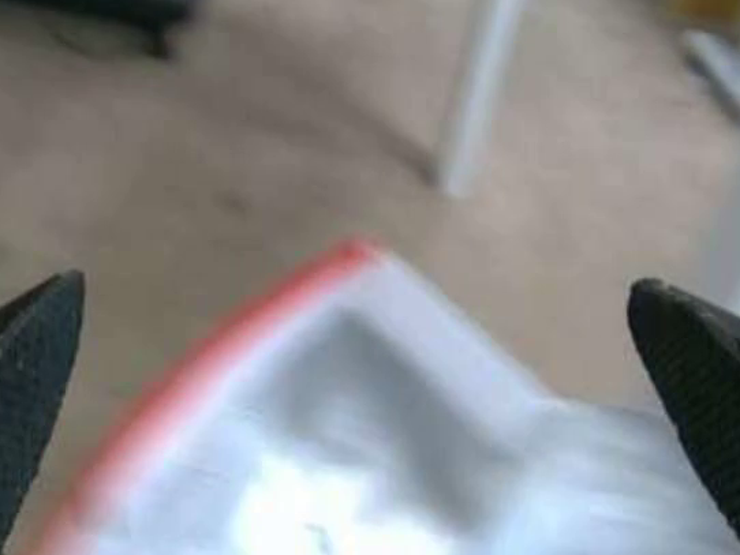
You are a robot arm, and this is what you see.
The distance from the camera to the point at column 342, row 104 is 1006 mm.
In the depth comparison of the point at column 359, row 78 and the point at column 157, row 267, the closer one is the point at column 157, row 267.
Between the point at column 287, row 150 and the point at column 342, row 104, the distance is 151 mm.
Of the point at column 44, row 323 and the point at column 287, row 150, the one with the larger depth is the point at column 287, row 150.
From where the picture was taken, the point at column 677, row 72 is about 1411 mm away.
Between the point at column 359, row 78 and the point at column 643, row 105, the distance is 543 mm.
